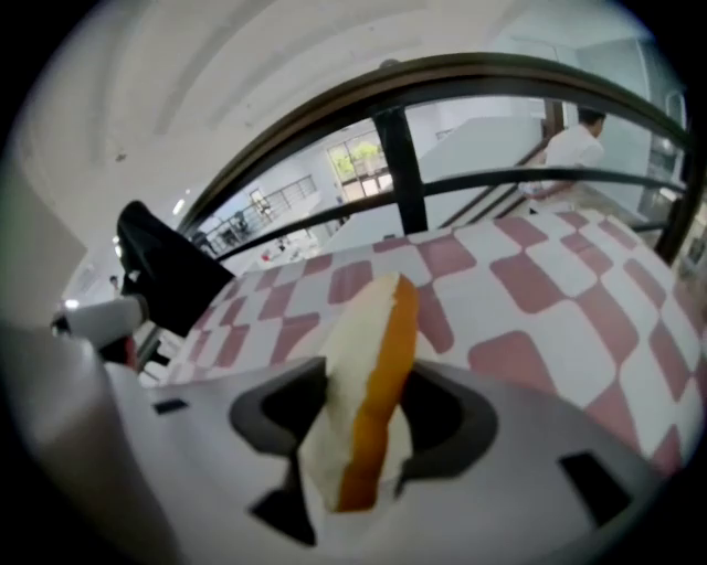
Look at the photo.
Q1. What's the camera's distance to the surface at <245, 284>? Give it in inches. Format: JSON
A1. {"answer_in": 15.1}

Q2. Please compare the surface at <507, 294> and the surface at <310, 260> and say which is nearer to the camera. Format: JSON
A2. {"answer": "surface at <507, 294>"}

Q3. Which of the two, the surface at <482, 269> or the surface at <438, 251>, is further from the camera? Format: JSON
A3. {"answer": "surface at <438, 251>"}

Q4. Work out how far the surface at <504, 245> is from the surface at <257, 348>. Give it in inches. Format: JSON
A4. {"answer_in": 14.4}

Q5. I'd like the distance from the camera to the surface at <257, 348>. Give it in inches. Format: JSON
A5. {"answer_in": 8.0}

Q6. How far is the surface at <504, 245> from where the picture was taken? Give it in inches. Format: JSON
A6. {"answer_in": 7.0}

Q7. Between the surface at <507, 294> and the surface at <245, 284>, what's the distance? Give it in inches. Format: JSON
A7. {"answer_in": 20.0}

